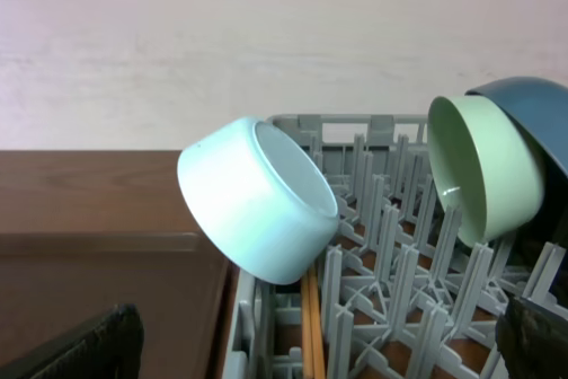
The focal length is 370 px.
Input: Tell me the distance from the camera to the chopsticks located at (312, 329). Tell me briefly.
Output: About 27.2 cm from the camera.
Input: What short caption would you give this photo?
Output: Bowls in a grey dish rack
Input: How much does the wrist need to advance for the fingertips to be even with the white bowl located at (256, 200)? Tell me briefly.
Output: Something like 10.8 cm.
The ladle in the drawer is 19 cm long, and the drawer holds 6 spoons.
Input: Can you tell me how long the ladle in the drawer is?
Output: 19 cm
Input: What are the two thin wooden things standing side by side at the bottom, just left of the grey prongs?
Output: A pair of chopsticks
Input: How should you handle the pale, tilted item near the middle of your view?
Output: Grip it gently by the rim and lift it straight up so it doesn't slip or tip over.
